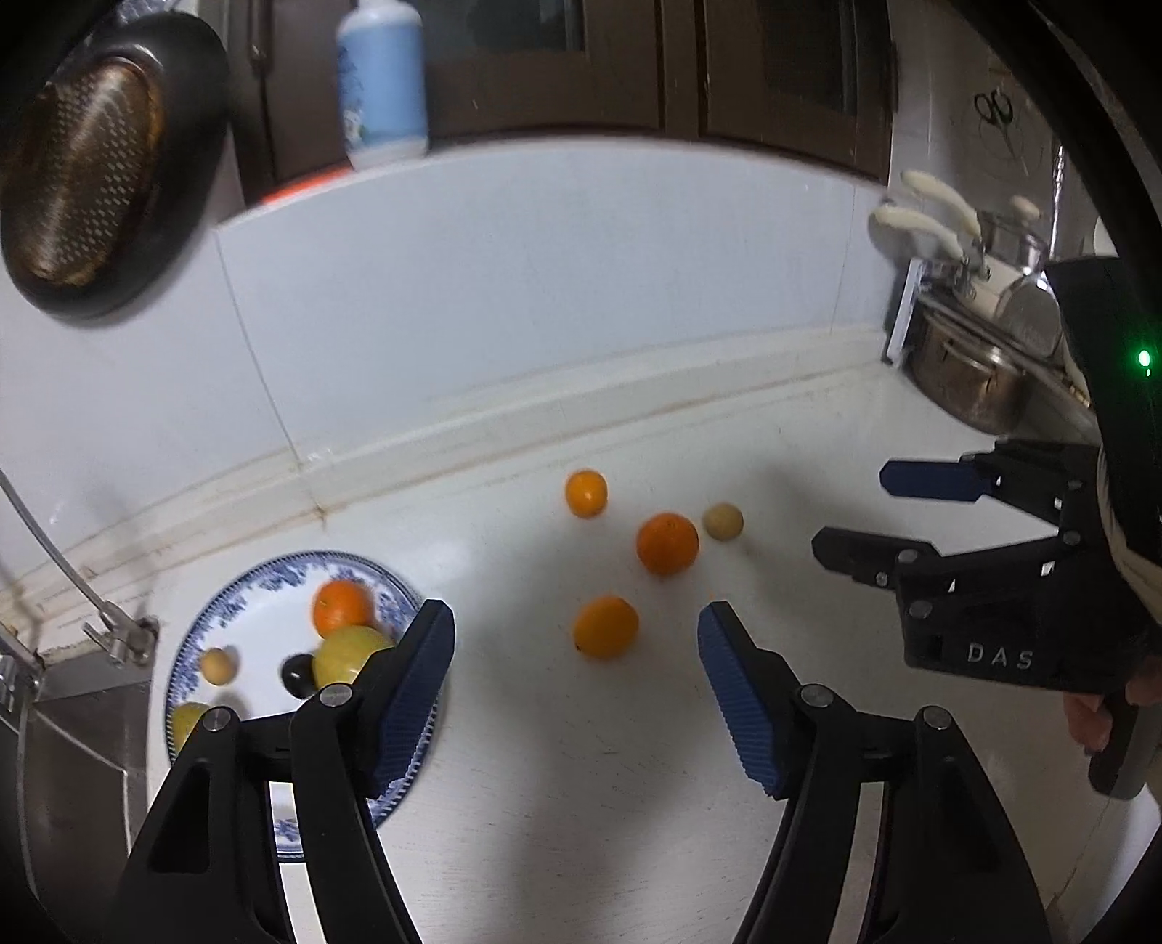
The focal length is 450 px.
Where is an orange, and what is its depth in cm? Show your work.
Position in the image: (667, 539)
Opposite edges: (639, 558), (696, 529)
Apparent size = sqrt((696 - 639)**2 + (558 - 529)**2) = 64 px
Real size ~ 4.0 cm
Depth = focal length * real size / apparent size = 450 * 4.0 / 64 = 28.1 cm
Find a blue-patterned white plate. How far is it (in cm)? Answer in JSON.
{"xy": [260, 614], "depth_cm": 25.7}
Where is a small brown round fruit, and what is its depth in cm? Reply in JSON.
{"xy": [724, 519], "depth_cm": 29.0}
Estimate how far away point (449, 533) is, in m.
0.32
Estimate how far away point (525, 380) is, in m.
0.36
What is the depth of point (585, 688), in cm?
23.1
